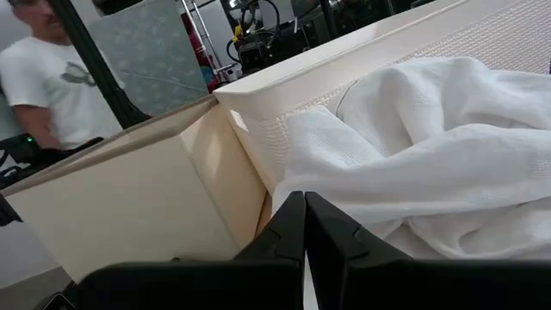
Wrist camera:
Forward gap along the gripper's axis between gripper tips and the white garment at [431, 164]? Don't use digits. four centimetres
Where's the white garment at [431, 164] relative to the claw, left or right? right
